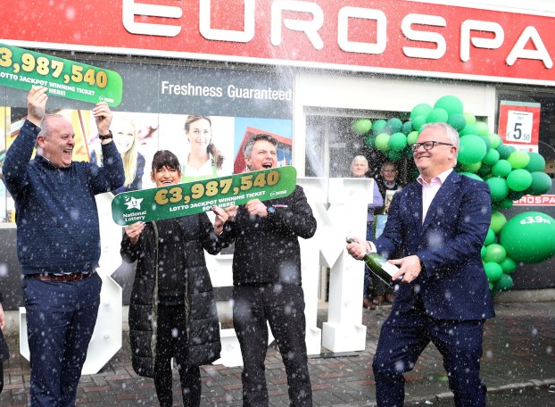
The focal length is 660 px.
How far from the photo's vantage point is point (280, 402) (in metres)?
5.16

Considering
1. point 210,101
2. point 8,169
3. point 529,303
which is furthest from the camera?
point 529,303

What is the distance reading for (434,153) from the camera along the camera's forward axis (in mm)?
3963

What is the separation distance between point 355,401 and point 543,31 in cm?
685

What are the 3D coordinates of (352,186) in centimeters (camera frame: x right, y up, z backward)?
(75, 16, -676)

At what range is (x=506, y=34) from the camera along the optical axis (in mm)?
9538

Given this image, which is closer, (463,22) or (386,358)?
(386,358)

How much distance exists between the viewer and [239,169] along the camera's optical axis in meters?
8.19

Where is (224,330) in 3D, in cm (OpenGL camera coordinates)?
(-50, -120, -616)

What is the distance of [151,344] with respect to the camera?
13.2 ft

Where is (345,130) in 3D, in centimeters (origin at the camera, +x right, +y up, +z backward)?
(93, 99, -918)

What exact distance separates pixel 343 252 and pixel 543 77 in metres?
4.96

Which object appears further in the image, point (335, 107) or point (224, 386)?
point (335, 107)

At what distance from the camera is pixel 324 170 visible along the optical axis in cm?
917

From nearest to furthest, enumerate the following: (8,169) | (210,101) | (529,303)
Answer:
(8,169)
(210,101)
(529,303)

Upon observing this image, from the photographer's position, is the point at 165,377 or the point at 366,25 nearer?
the point at 165,377

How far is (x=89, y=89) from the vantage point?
3659mm

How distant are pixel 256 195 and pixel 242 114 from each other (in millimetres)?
4502

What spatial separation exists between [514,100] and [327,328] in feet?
16.9

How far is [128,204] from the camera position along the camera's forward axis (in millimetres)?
3638

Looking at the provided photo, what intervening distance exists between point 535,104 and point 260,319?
24.4 ft

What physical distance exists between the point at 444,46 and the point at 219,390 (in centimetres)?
590

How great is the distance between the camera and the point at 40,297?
378 centimetres
